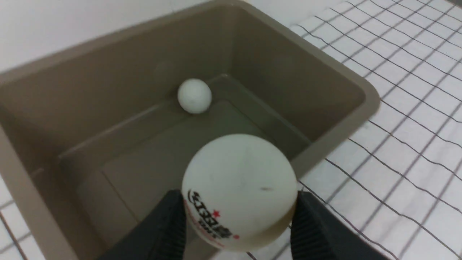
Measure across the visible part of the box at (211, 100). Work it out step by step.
Actual size ≈ 30.0 cm
Edges: (6, 183), (326, 55)
Size in the image = √((326 − 6)² + (183 − 55)²) = 345 px
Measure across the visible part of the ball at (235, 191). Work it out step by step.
Actual size ≈ 3.8 cm
Edges: (182, 184), (295, 200)
Size in the image = √((295 − 182)² + (200 − 184)²) = 114 px
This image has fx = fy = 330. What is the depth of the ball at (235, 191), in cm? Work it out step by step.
Distance from the camera = focal length × actual size / size in the image = 330 × 3.8 / 114 = 11.0 cm
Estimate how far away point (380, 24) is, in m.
0.596
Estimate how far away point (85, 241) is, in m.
0.241
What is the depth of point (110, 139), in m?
0.361
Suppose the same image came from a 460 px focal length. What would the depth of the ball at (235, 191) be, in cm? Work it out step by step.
Distance from the camera = focal length × actual size / size in the image = 460 × 3.8 / 114 = 15.3 cm
